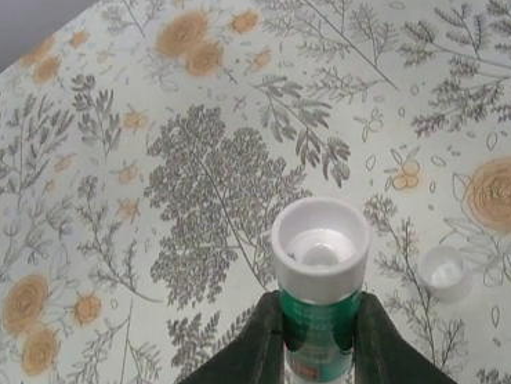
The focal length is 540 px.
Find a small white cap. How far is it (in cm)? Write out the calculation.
Location: (444, 271)
Edges: (432, 249), (457, 300)
Apparent size = √((457 - 432)² + (300 - 249)²) = 57 px
Real size ≈ 2.6 cm
Depth = focal length × real size / apparent size = 540 × 2.6 / 57 = 24.6 cm
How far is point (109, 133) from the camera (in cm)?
38.9
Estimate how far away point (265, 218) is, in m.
0.30
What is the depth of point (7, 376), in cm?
32.8
